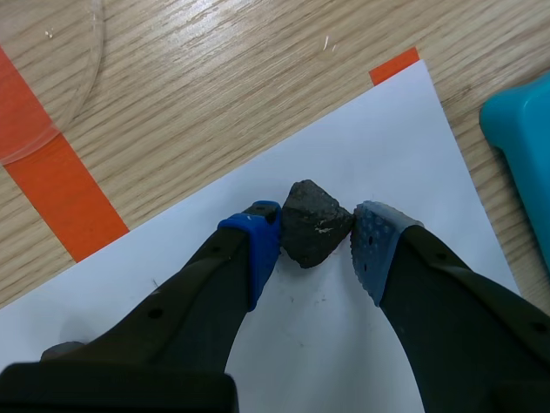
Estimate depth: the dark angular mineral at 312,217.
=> 5 inches
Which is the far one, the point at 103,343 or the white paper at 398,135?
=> the white paper at 398,135
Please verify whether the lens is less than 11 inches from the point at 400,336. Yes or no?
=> yes
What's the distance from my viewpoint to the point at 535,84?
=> 5 inches
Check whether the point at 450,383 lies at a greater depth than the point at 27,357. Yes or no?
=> no
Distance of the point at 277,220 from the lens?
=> 5 inches
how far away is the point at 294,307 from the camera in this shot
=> 5 inches
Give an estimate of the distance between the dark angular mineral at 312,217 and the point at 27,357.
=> 4 inches
